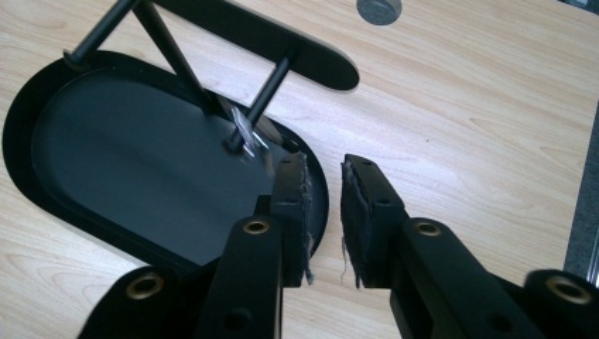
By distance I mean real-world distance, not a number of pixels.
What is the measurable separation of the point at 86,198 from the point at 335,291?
0.801ft

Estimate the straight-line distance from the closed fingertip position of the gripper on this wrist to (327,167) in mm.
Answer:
184

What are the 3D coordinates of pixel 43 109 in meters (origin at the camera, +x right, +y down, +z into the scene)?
(-0.249, -0.058, 0.297)

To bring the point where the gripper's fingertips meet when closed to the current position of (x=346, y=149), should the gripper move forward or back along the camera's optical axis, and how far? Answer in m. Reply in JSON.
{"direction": "forward", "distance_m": 0.188}

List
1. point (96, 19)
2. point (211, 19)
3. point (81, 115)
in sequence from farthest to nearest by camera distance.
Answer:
point (96, 19)
point (81, 115)
point (211, 19)

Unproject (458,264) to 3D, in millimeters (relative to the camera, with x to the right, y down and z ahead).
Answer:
(31, 18, 59)

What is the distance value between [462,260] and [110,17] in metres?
0.136

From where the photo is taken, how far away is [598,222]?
11.58 inches

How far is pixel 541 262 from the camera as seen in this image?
0.283m

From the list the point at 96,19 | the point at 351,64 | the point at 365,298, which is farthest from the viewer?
the point at 96,19

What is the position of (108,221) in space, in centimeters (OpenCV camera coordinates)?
(-17.5, 4.8, 28.1)

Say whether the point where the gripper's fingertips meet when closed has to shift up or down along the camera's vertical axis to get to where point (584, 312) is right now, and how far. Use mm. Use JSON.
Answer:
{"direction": "down", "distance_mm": 17}

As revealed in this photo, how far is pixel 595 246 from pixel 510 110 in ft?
0.490

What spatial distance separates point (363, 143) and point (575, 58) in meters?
0.250

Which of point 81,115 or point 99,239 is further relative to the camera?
point 81,115

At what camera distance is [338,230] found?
0.931ft

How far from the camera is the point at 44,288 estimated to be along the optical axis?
0.882 ft

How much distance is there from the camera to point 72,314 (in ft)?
0.870

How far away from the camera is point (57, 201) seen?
281mm

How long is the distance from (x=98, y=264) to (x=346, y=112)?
271 mm

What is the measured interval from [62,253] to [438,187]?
35.3 centimetres

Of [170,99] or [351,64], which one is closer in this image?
[351,64]

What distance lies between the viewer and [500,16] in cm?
33.2

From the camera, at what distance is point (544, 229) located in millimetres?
289

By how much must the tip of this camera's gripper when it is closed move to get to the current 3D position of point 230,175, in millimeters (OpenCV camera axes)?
(-73, 0, 179)

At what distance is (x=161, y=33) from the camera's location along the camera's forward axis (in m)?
0.184
